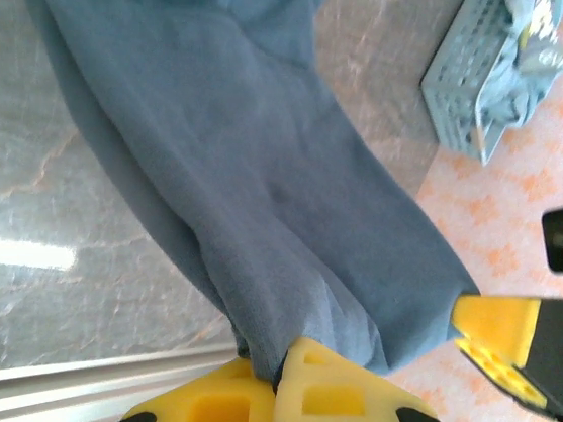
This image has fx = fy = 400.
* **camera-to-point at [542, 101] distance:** 28 inches.
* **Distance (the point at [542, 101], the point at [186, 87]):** 28 inches.
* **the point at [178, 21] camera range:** 9 inches.
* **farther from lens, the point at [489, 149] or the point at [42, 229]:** The point at [489, 149].
